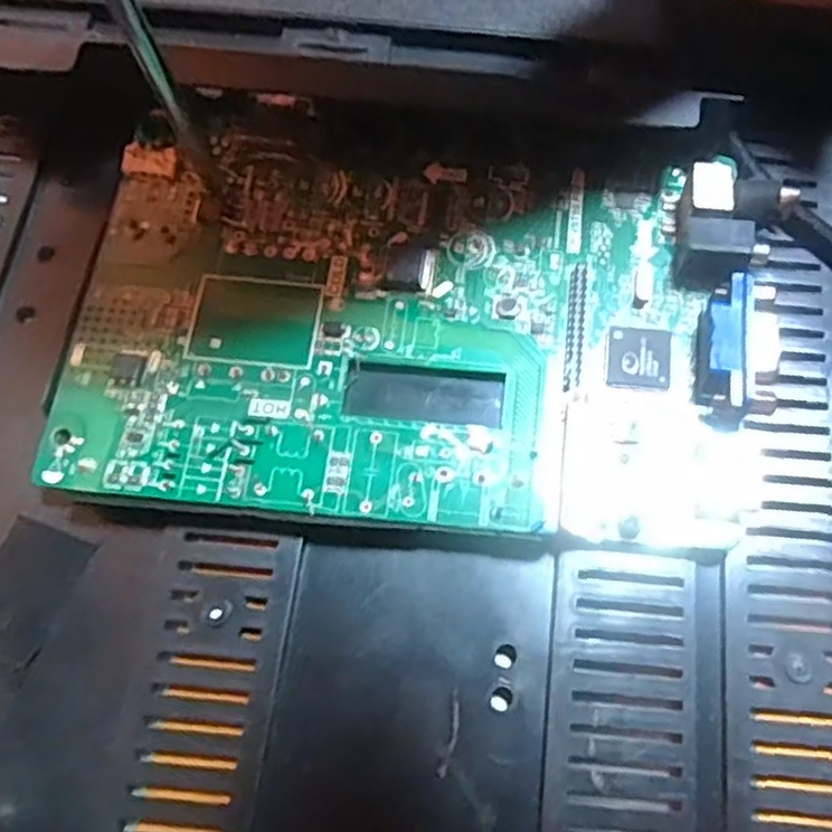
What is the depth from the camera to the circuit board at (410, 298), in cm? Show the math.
Edge pixels: (87, 288), (780, 370)
Actual size across the view ≈ 15.6 cm
Size in the image = √((780 - 87)² + (370 - 288)²) = 698 px
Focal length ≈ 800 px
Depth = focal length × actual size / size in the image = 800 × 15.6 / 698 = 17.9 cm
